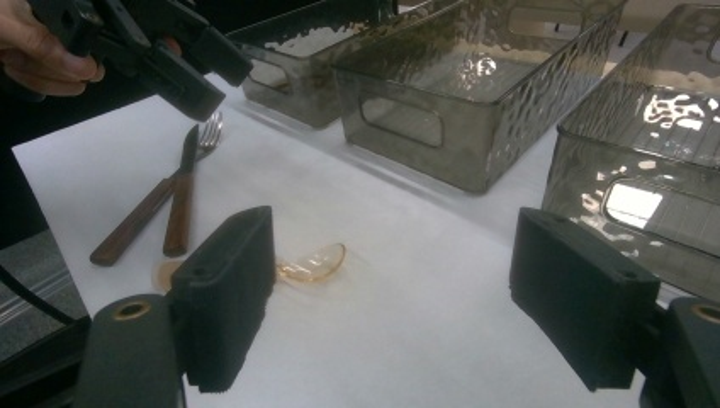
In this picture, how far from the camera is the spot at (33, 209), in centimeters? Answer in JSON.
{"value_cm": 117.9}
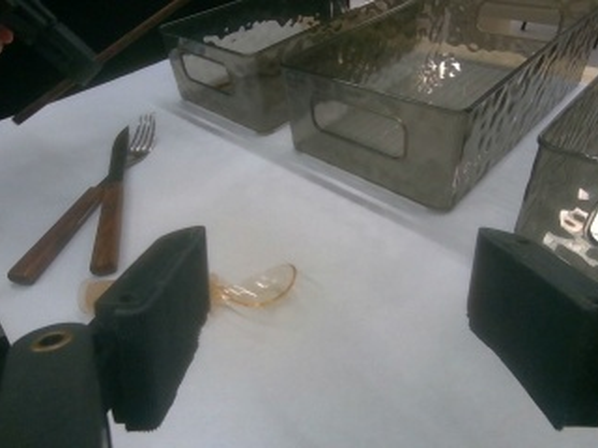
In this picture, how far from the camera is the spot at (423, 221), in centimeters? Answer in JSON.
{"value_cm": 27.5}
